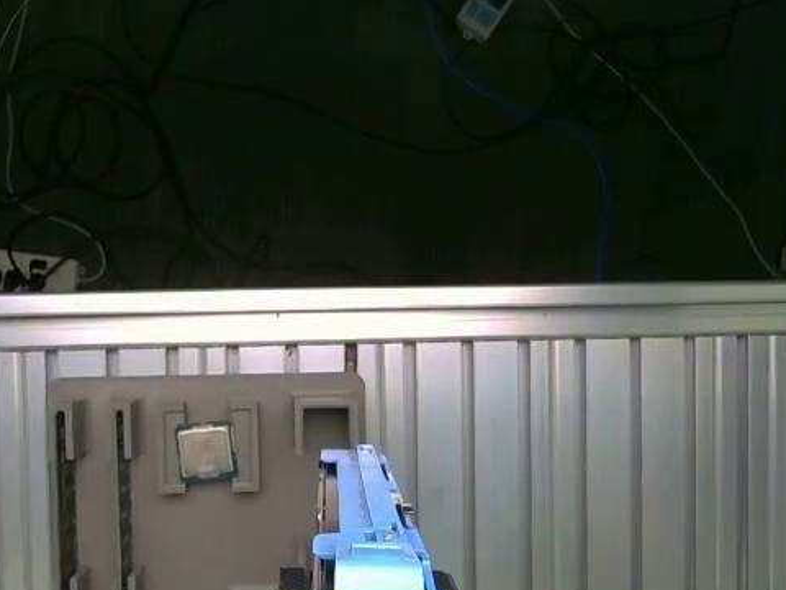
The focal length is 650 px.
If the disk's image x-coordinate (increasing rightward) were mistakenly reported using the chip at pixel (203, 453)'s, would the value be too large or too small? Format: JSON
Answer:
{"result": "too small"}
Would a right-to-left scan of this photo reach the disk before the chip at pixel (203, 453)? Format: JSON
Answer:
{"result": "yes"}
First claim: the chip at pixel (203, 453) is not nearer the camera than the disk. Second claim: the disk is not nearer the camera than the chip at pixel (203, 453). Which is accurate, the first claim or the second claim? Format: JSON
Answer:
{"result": "the first claim"}
